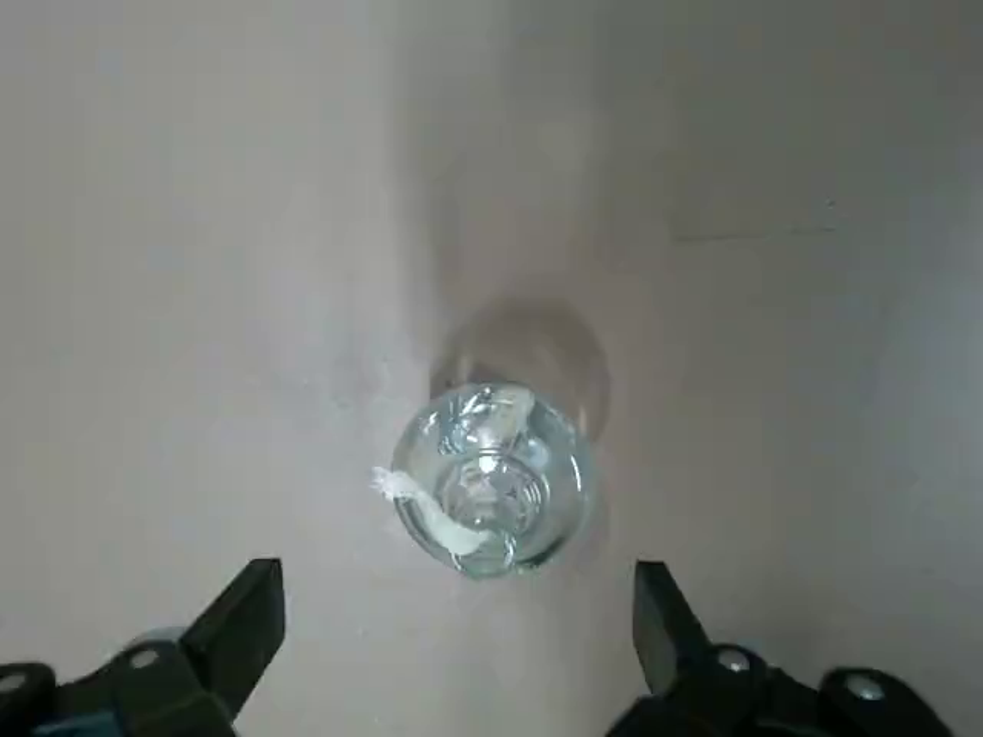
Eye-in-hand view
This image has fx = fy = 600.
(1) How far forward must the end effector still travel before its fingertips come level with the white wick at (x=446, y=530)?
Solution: 0.028 m
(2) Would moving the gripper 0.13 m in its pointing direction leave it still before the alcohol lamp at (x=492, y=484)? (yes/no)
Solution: no
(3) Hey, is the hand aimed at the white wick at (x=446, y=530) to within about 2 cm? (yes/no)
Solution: yes
